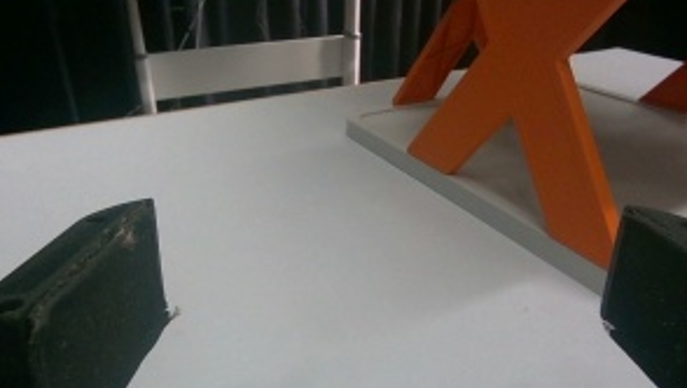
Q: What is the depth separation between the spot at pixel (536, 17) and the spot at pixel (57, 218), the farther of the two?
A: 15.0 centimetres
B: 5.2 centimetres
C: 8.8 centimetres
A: B: 5.2 centimetres
